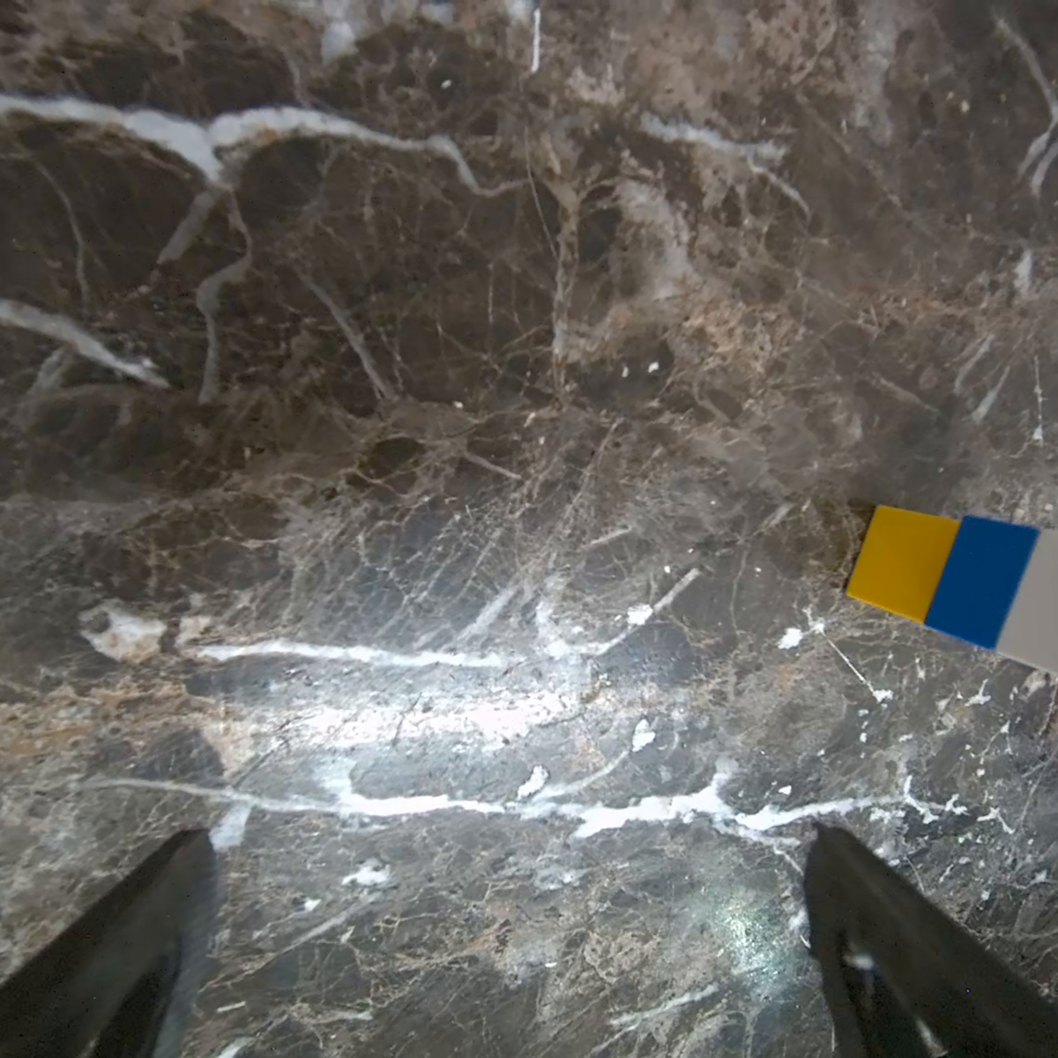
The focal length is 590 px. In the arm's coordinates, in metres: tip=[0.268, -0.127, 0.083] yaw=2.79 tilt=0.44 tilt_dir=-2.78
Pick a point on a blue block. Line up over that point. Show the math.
Blue block: pixel (995, 545)
Spot straight below the gripper: (418, 676)
Gap right in the image: about 0.146 m
Gap up in the image: about 0.034 m
Image right, in the arm's axes = (cos(yaw), sin(yaw)) = (cos(2.79), sin(2.79)) = (-0.939, 0.344)
Image up, in the arm's axes = (-sin(yaw), cos(yaw)) = (-0.344, -0.939)
Move = gap right * image right + gap up * image up = 0.146 * (-0.939, 0.344) + 0.034 * (-0.344, -0.939) = (-0.149, 0.018) m
Target = tip + move = (0.268, -0.127) + (-0.149, 0.018) = (0.119, -0.109) m
Length of the move = sqrt((-0.149)^2 + 0.018^2) = 0.150 m
Already lined up (within 0.02 m)? 0.150 >= 0.02, so no
